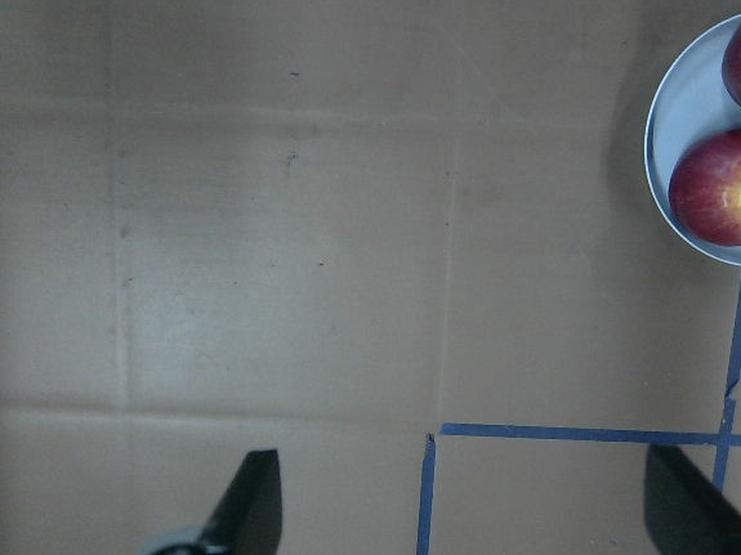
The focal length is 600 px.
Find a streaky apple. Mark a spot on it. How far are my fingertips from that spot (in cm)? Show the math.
Where the fingertips would meet: at (460, 465), depth: about 16.0 cm
Streaky apple: at (735, 191), depth: about 38.3 cm
Forward = object depth - fingertip depth = 38.3 - 16.0 = 22.3 cm
Right of the fingertips: about 19.2 cm
Down from the fingertips: about -9.3 cm
Total distance = sqrt(forward^2 + right^2 + down^2) = sqrt(22.3^2 + 19.2^2 + (-9.3)^2) = 30.9 cm
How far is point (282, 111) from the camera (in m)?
0.437
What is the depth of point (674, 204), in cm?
42.5
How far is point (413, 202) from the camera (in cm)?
44.9
